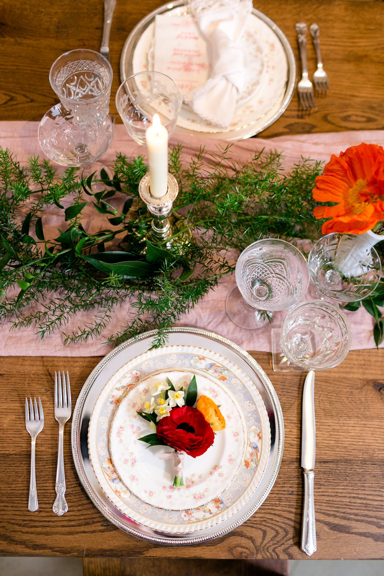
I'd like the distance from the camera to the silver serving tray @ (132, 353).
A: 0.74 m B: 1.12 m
A: 0.74 m
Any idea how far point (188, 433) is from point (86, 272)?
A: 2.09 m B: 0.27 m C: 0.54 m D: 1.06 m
B: 0.27 m
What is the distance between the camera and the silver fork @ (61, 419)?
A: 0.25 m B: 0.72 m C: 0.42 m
B: 0.72 m
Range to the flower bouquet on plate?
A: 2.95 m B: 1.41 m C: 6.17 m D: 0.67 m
D: 0.67 m
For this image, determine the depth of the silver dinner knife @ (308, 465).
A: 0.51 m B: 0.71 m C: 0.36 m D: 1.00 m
B: 0.71 m
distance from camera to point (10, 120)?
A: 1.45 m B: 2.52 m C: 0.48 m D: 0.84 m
D: 0.84 m
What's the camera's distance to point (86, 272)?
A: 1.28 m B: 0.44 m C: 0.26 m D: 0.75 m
D: 0.75 m
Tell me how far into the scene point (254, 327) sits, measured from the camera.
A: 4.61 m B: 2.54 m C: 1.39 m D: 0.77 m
D: 0.77 m
